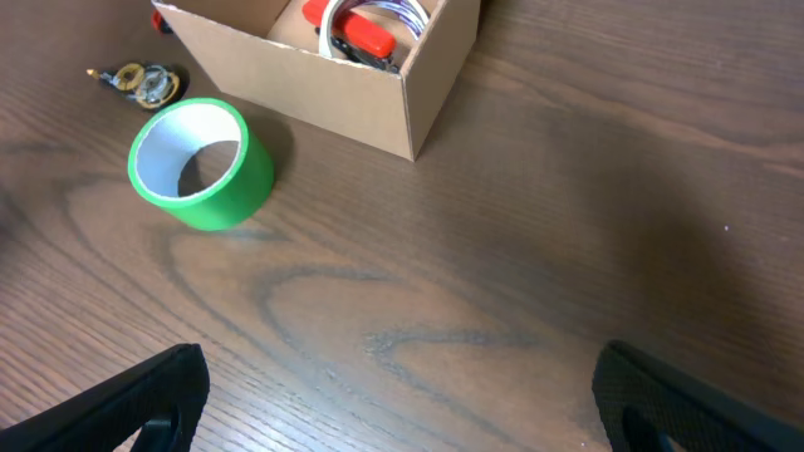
How deep is the green tape roll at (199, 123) relative to the fingertips, in the gripper's pointing direction? Answer: 25.0 cm.
Tell me the horizontal and vertical moves to align the end effector with the green tape roll. Answer: Left by 15.8 cm, up by 1.1 cm.
Would you need to slide right to line up with the red box cutter? Answer yes or no. Answer: No.
Compute the up-down displacement of the red box cutter from the gripper's pointing axis in the end effector's frame. Answer: Up by 7.4 cm.
Would moving the gripper 57 cm in its pointing direction leave it still before the red box cutter? Answer yes or no. Answer: No.
